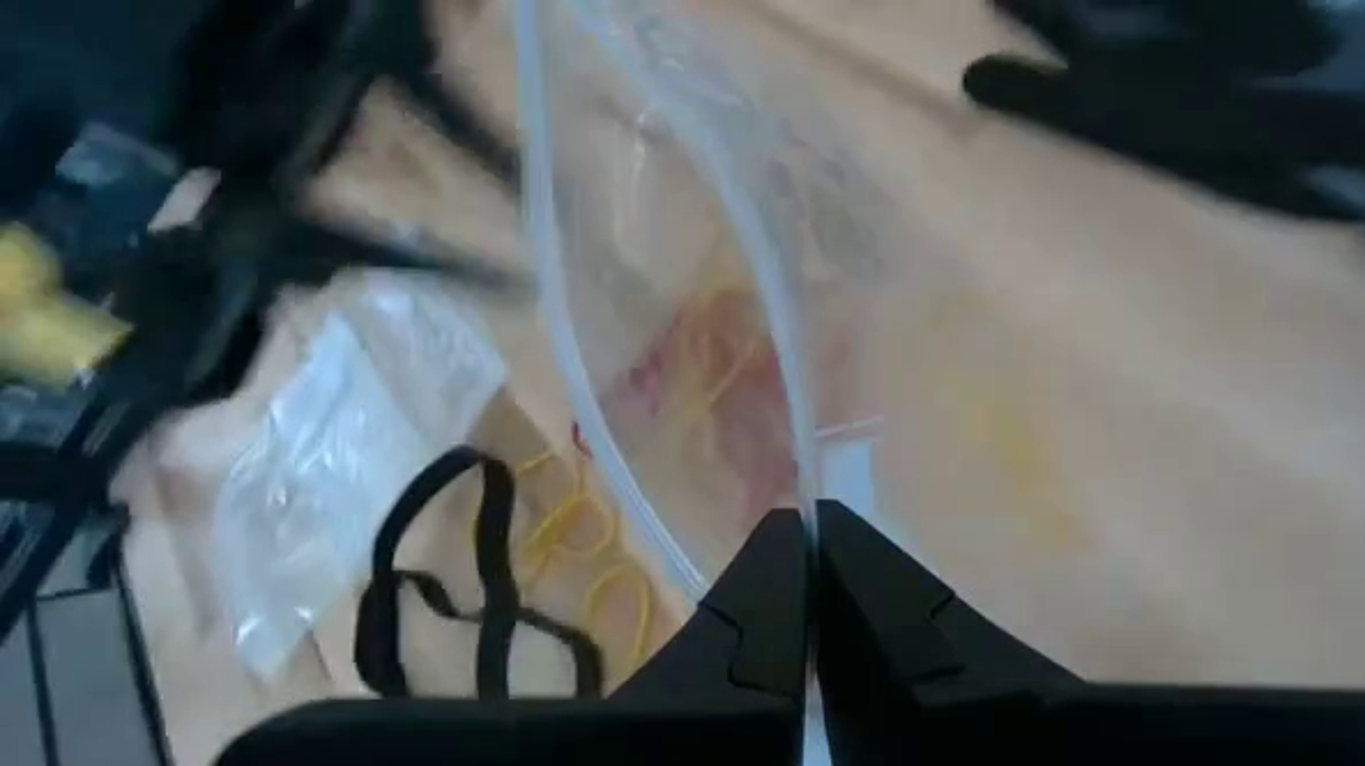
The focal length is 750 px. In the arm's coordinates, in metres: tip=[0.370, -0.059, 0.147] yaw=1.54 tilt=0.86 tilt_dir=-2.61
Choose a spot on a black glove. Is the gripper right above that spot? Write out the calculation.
Black glove: at (1260, 95)
Going straight down, the gripper lands at: (1018, 611)
Error right in the image ≈ 0.090 m
Error up in the image ≈ 0.143 m
Image right, in the arm's axes = (cos(yaw), sin(yaw)) = (cos(1.54), sin(1.54)) = (0.031, 1.000)
Image up, in the arm's axes = (-sin(yaw), cos(yaw)) = (-1.000, 0.031)
Move = error right * image right + error up * image up = 0.090 * (0.031, 1.000) + 0.143 * (-1.000, 0.031) = (-0.140, 0.094) m
New position = tip + move = (0.370, -0.059) + (-0.140, 0.094) = (0.230, 0.035) m
Distance to move = sqrt((-0.140)^2 + 0.094^2) = 0.169 m
Lined up (within 0.02 m)? 0.169 >= 0.02, so no
